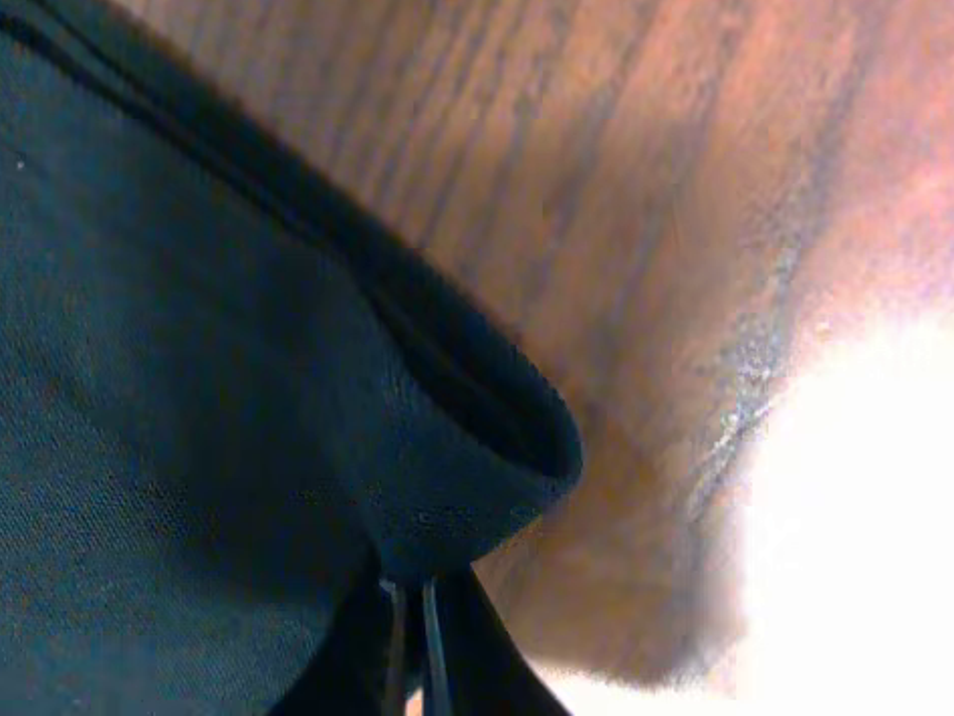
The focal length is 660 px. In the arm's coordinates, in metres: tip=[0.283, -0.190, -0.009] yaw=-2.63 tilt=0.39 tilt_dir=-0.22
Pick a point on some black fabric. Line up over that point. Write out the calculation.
Black fabric: at (152, 410)
Where the gripper would land: (408, 586)
Gap right in the picture ≈ -0.041 m
Gap up in the picture ≈ 0.023 m
Picture right, in the arm's axes = (cos(yaw), sin(yaw)) = (cos(-2.63), sin(-2.63)) = (-0.872, -0.490)
Picture up, in the arm's axes = (-sin(yaw), cos(yaw)) = (0.490, -0.872)
Move = gap right · picture right + gap up · picture up = -0.041 · (-0.872, -0.490) + 0.023 · (0.490, -0.872) = (0.047, 0.000) m
Goal = tip + move = (0.283, -0.190) + (0.047, 0.000) = (0.330, -0.190) m
Length of the move = √(0.047² + 0.000²) = 0.047 m
Lined up to begin with (within 0.02 m)? 0.047 ≥ 0.02, so no
